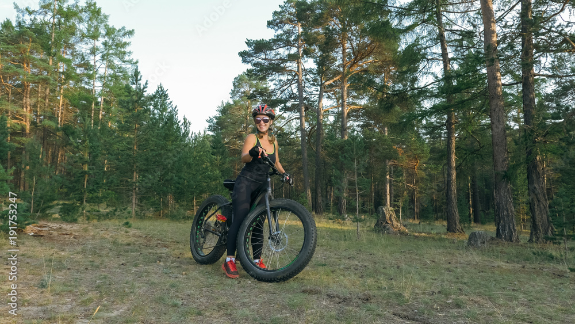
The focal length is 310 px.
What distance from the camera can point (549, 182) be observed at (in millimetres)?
29938

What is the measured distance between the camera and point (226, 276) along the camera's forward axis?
3.93 m

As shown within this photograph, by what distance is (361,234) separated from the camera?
10.4 meters

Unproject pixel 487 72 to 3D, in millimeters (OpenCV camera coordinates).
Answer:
(6167, -2743, 9477)

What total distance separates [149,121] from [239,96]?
23065mm

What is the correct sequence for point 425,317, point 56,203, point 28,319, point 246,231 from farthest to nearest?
point 56,203 > point 246,231 > point 425,317 > point 28,319

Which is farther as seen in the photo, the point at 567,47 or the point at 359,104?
the point at 359,104

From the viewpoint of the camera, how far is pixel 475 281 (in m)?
4.16

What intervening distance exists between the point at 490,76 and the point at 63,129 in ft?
86.0

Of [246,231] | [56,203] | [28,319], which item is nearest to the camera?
[28,319]

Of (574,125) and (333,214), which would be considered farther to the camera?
(333,214)

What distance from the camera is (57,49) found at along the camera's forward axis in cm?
2264

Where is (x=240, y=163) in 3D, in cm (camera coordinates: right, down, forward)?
(-449, 17, 2948)

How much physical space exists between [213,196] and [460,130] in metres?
12.2

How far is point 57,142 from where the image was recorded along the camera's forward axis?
25.4 meters

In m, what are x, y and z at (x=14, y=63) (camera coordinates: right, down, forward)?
(-19.09, -6.87, 21.50)

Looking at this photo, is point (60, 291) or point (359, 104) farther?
point (359, 104)

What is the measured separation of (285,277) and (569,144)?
6341 millimetres

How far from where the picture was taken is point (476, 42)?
1111 cm

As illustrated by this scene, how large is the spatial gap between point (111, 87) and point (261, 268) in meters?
29.2

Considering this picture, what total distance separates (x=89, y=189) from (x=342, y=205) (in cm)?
1475

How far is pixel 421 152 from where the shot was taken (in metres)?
22.6

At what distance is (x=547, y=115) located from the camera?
23.0 feet
